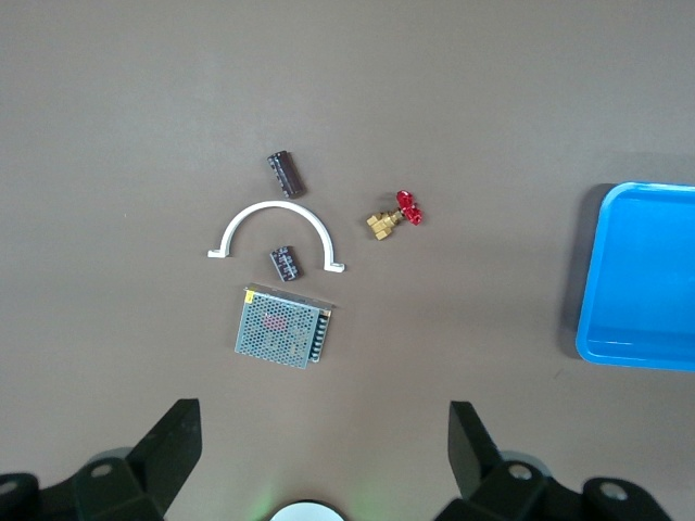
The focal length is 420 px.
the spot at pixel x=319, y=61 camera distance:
22.7 inches
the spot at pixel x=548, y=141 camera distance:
23.0 inches
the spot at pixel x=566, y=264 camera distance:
24.3 inches
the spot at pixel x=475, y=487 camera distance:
4.5 inches
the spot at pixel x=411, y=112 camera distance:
23.0 inches
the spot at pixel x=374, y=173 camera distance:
23.8 inches
